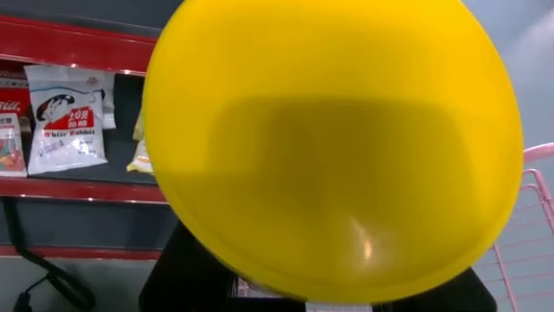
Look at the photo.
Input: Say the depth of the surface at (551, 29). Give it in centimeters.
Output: Roughly 209.4cm from the viewpoint.
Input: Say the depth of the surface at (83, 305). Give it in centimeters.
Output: Roughly 99.2cm from the viewpoint.
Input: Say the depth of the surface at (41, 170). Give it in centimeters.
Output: Roughly 64.3cm from the viewpoint.
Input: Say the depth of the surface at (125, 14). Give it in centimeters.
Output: Roughly 33.2cm from the viewpoint.
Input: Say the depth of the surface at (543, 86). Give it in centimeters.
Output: Roughly 190.9cm from the viewpoint.
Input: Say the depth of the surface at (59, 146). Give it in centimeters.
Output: Roughly 65.4cm from the viewpoint.
